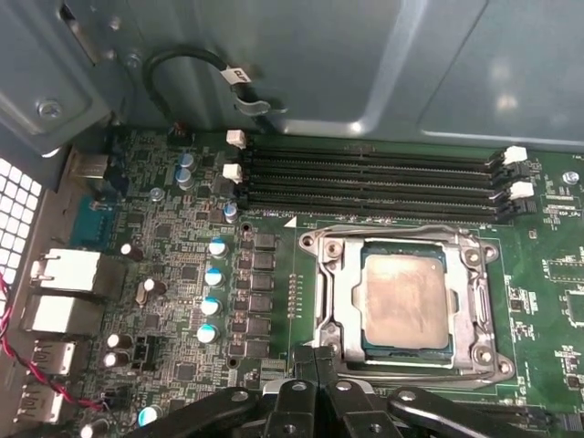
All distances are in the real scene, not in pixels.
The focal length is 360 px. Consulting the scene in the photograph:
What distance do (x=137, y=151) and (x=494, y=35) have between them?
0.180m

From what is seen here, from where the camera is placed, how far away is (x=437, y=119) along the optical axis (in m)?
0.189

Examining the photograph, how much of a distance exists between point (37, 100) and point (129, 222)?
0.075 meters

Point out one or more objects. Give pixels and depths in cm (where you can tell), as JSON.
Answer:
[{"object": "black cable", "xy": [189, 53]}, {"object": "grey case wall", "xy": [273, 54], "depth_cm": 15.9}, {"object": "cpu cover", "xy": [343, 293], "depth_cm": 17.2}, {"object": "thin wire lever", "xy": [393, 229]}]

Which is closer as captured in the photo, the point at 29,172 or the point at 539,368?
the point at 29,172

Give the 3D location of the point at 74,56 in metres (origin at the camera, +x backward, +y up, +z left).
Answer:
(-0.129, 0.060, 0.077)

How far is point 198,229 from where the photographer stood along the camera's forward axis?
188mm

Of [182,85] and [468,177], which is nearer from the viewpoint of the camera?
[182,85]

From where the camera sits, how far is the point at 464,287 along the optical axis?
174 millimetres

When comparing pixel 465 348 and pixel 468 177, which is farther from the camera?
pixel 468 177

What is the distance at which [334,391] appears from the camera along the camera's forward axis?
0.366 feet

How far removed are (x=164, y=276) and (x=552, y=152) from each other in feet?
0.742

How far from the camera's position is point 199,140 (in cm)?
20.6

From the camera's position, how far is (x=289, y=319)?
17.4 centimetres

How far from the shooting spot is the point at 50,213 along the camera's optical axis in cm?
15.9

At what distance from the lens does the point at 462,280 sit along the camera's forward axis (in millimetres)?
175

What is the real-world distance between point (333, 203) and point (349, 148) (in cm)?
3.6

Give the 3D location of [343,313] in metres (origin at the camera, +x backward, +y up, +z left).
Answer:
(-0.169, -0.042, -0.025)
